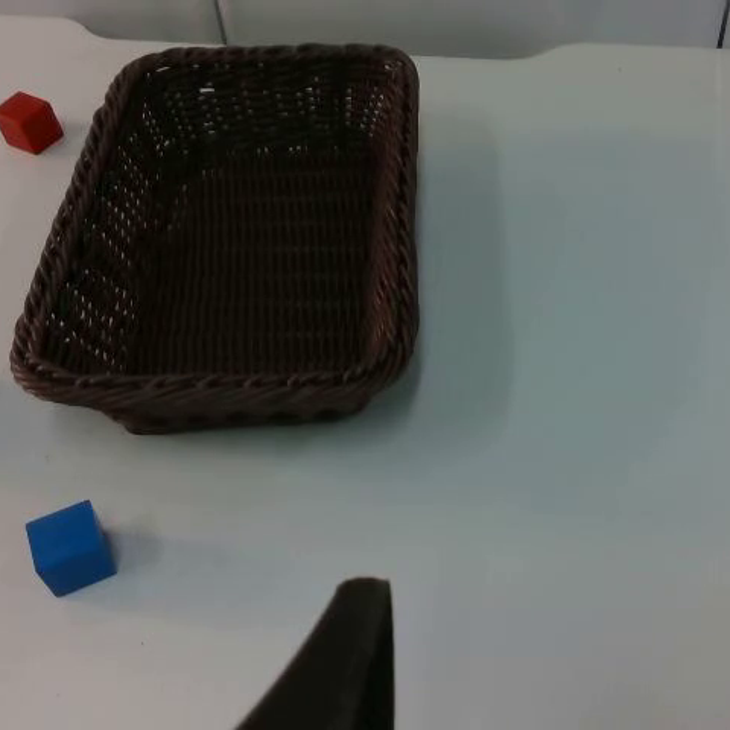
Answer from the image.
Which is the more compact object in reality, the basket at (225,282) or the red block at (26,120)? the red block
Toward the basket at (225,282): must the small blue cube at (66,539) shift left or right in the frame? right
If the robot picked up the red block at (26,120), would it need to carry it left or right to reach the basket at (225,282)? right
